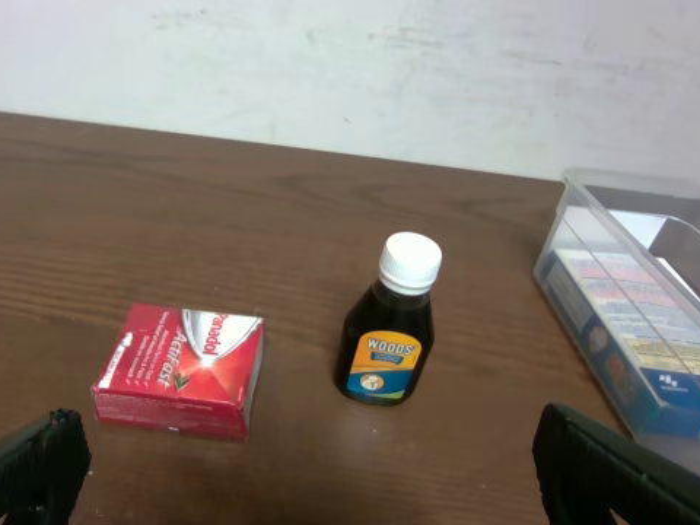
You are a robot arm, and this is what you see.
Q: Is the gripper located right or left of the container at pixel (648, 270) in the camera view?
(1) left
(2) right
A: (1) left
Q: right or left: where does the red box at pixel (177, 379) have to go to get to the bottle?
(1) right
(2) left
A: (1) right
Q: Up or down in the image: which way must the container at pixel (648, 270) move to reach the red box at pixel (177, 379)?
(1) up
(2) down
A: (2) down
